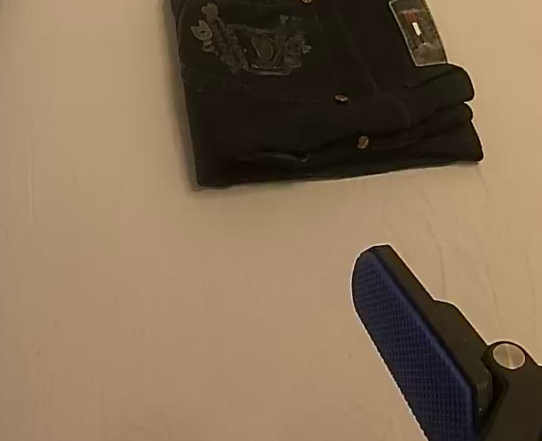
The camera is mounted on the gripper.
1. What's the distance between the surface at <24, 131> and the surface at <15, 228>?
Close to 0.073 meters.
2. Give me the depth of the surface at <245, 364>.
Close to 0.230 meters.
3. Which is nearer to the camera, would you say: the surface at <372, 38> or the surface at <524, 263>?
Looks like the surface at <524, 263>.
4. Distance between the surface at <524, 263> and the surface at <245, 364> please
About 0.190 meters.
